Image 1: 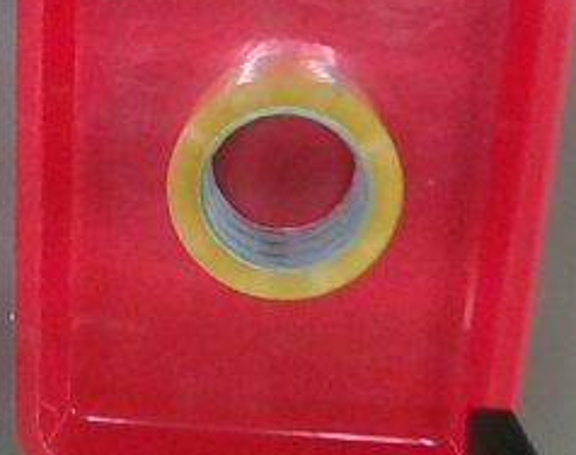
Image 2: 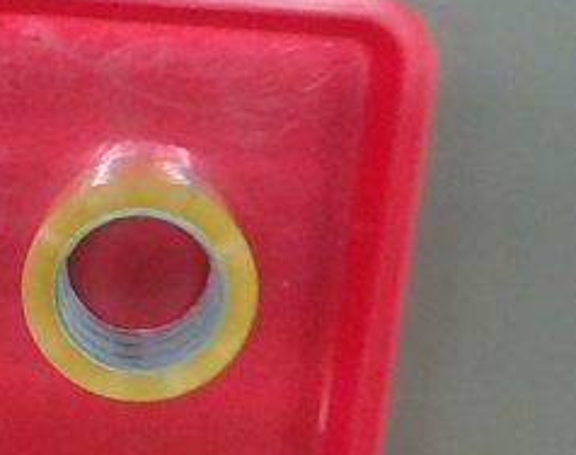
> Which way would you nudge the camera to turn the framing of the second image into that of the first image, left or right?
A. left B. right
A. left
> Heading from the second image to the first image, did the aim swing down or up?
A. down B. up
A. down
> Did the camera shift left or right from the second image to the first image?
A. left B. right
A. left
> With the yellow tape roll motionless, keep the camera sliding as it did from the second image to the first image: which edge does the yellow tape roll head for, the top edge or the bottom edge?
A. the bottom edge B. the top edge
B. the top edge
